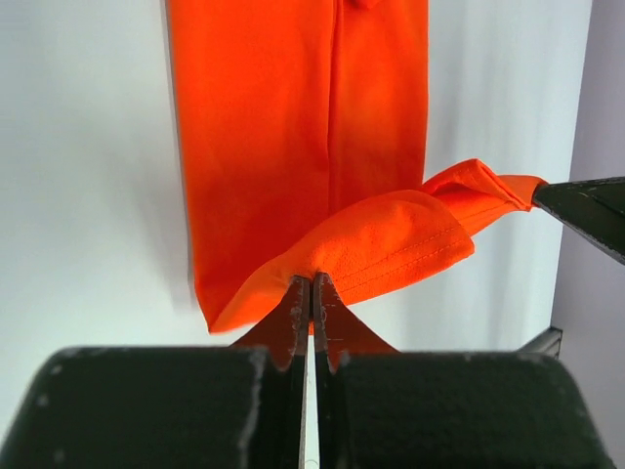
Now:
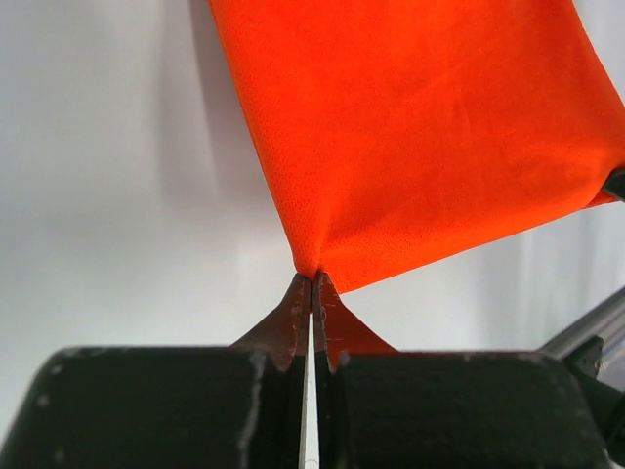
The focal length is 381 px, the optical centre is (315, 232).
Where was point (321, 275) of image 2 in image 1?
on the gripper
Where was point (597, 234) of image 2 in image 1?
[506, 297]
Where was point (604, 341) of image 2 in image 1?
hidden
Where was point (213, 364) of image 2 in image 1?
on the gripper
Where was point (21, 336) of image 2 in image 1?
out of view
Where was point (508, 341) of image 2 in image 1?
hidden
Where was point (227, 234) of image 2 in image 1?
[176, 290]
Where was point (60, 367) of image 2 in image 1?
on the gripper
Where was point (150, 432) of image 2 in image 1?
on the gripper
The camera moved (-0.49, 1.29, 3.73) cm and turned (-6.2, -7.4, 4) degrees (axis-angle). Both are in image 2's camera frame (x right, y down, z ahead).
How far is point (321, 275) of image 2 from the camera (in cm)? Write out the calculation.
Same point in image 1: it moves with the camera, so can't triangulate
Estimated depth ≈ 13.7 cm
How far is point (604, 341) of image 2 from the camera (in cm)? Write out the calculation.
Same point in image 1: hidden, so can't triangulate
Estimated depth ≈ 52.3 cm
